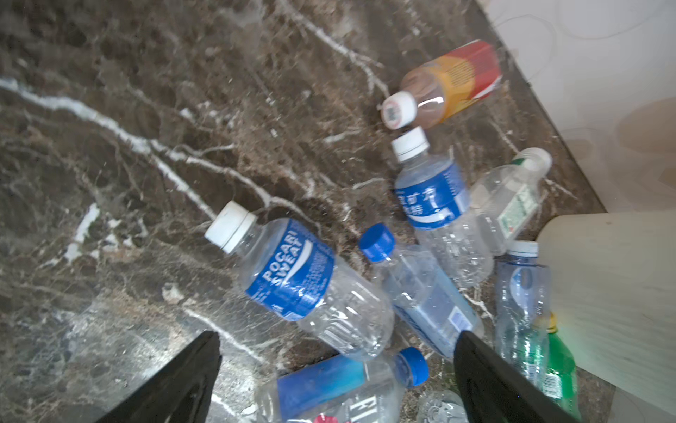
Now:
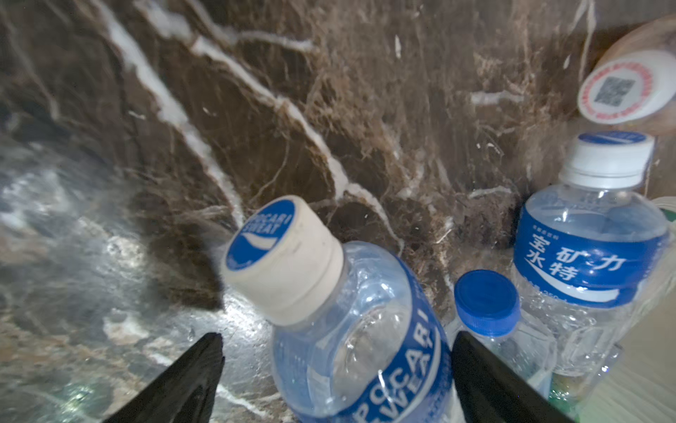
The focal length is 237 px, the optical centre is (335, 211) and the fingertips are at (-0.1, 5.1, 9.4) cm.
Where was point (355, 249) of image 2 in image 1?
[272, 221]
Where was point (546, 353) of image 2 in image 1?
[430, 266]
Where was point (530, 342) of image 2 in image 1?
[415, 261]
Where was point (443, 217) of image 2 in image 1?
[340, 204]
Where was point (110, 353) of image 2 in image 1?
[166, 309]
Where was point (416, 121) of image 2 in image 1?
[298, 159]
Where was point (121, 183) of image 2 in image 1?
[165, 219]
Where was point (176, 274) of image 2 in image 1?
[193, 259]
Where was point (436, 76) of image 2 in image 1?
[300, 137]
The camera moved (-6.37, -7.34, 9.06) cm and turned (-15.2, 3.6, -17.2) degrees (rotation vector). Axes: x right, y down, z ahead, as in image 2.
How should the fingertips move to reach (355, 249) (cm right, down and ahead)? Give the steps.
Same point in image 1: (272, 221)
Lens distortion: small
Corrected for the turn = (272, 221) rotated by (15.2, -3.6, 17.2) degrees = (263, 135)
Disparity in y = 135 − 249 = -114 px
Pixels from centre = 135 − 211 = -76 px
Depth = (focal length × move down − pixels from centre × move ahead) ÷ disparity = (237 × (-7.34) − (-76) × 9.06) ÷ (-114) = (-1739.58 − (-688.56)) ÷ (-114) = -1051.02 ÷ (-114) = 9.2 cm
Right of the camera = (x − centre x) × depth ÷ focal length = (355 − 335) × 9.2 ÷ 237 = 0.8 cm
Down from the camera = (y − centre y) × depth ÷ focal length = (249 − 211) × 9.2 ÷ 237 = 1.5 cm
Offset = (right, down, depth) − fingertips = (0.8, 1.5, 9.2) − (-0.1, 5.1, 9.4) = (0.9, -3.6, -0.2) cm
Between the fingers? no
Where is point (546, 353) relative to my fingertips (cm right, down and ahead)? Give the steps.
Same point in image 1: (430, 266)
Lens distortion: small
Corrected for the turn = (430, 266) rotated by (15.2, -3.6, 17.2) degrees = (400, 224)
Disparity in x = 400 − 546 = -146 px
Pixels from centre = 400 − 335 = 65 px
Depth = (focal length × move right − pixels from centre × move ahead) ÷ disparity = (237 × (-6.37) − 65 × 9.06) ÷ (-146) = (-1509.69 − 588.9) ÷ (-146) = -2098.59 ÷ (-146) = 14.4 cm
Right of the camera ≈ 12.9 cm
Down from the camera ≈ 8.1 cm
Offset = (right, down, depth) − fingertips = (12.9, 8.1, 14.4) − (-0.1, 5.1, 9.4) = (13.0, 3.0, 5.0) cm
Between the fingers? no
